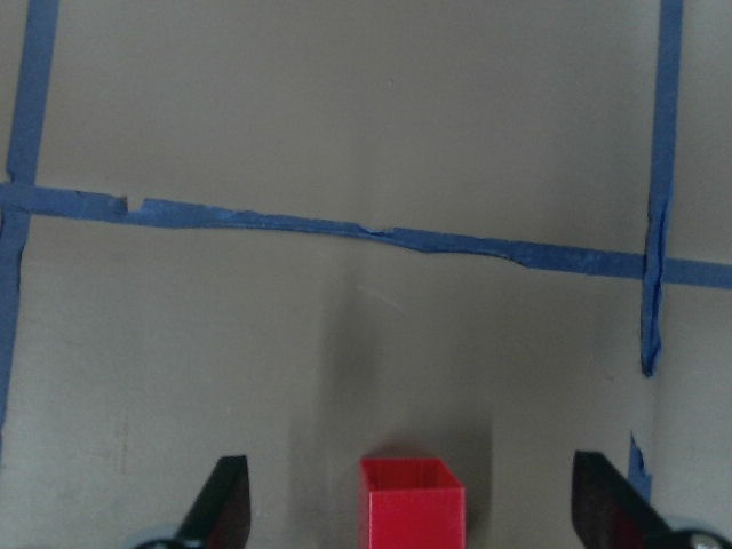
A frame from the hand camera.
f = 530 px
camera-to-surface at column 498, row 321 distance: 204mm
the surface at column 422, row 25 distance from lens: 203mm
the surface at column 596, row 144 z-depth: 210mm
